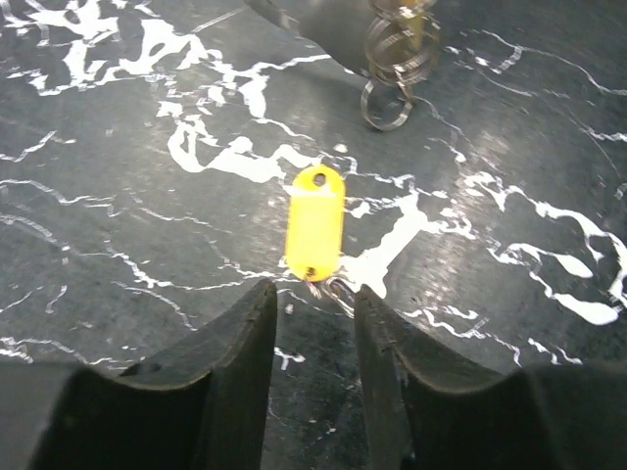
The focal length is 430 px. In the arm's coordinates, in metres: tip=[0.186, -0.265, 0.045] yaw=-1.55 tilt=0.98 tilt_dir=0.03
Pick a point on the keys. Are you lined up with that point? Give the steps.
Keys: at (315, 223)
Going straight down, the gripper lands at: (315, 288)
Gap right in the image ≈ 0.001 m
Gap up in the image ≈ 0.026 m
Image right, in the arm's axes = (cos(yaw), sin(yaw)) = (cos(-1.55), sin(-1.55)) = (0.021, -1.000)
Image up, in the arm's axes = (-sin(yaw), cos(yaw)) = (1.000, 0.021)
Move = gap right * image right + gap up * image up = 0.001 * (0.021, -1.000) + 0.026 * (1.000, 0.021) = (0.026, 0.000) m
Goal = tip + move = (0.186, -0.265) + (0.026, 0.000) = (0.212, -0.265) m
Distance to move = sqrt(0.026^2 + 0.000^2) = 0.026 m
Lined up (within 0.02 m)? 0.026 >= 0.02, so no
